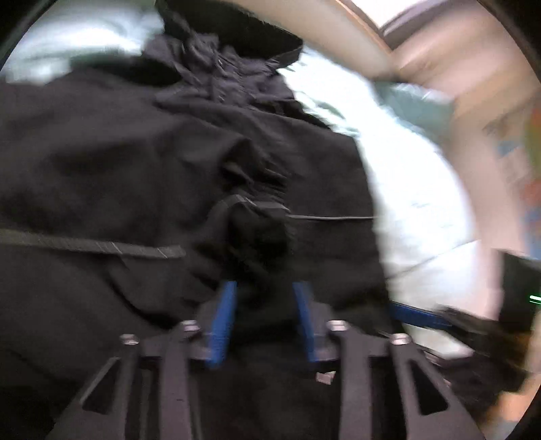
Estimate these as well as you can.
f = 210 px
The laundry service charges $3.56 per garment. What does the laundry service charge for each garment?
$3.56 per garment.
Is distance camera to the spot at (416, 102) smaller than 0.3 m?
No
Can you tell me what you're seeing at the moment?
I see my gripper reaching toward a dark, rumpled garment with thin light lines on it, lying on a pale, shiny surface, with a blurry background on the right.
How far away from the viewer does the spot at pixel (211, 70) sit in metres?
Approx. 0.203 m
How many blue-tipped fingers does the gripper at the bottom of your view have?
There are two blue-tipped fingers.
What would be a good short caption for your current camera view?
A gripper poised over a crumpled black garment.
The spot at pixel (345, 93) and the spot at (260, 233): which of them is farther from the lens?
The spot at pixel (345, 93)
